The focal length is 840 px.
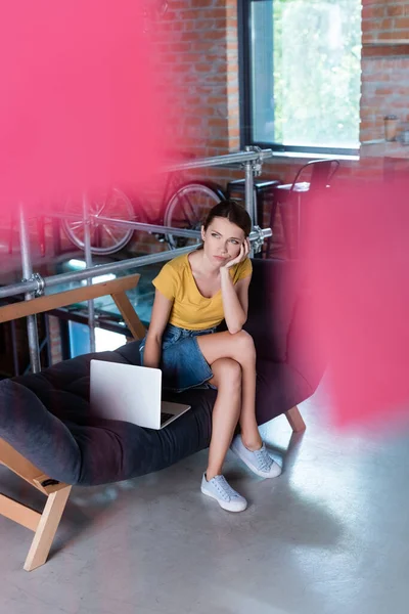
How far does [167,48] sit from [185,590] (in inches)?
198

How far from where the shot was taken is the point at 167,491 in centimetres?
256

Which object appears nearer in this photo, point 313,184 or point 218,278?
point 218,278

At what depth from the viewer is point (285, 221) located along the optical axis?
18.5 feet

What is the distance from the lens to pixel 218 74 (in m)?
6.07

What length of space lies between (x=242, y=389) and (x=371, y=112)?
11.1ft

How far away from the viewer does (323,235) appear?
5781mm

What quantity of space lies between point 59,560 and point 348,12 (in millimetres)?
4441

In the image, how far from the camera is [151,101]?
6.58m

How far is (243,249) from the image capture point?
252 cm

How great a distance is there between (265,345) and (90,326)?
3.52 ft

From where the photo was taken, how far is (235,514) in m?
2.42

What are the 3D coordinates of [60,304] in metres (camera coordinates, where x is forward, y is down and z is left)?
(2.85, -0.01, 0.49)

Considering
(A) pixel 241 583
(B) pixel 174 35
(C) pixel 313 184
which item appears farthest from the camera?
(B) pixel 174 35

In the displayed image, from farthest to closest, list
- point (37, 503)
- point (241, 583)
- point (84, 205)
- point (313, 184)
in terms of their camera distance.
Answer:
point (313, 184)
point (84, 205)
point (37, 503)
point (241, 583)

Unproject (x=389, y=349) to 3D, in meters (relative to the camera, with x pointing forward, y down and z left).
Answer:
(4.19, 0.21, -0.92)

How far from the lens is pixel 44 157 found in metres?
7.14

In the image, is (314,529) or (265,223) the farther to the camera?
(265,223)

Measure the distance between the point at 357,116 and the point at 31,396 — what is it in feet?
13.4

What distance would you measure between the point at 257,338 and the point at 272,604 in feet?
3.78

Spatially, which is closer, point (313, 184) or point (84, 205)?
point (84, 205)

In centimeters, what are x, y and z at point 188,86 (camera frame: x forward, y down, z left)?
(627, -165, 12)

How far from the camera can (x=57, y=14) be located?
6.87 meters
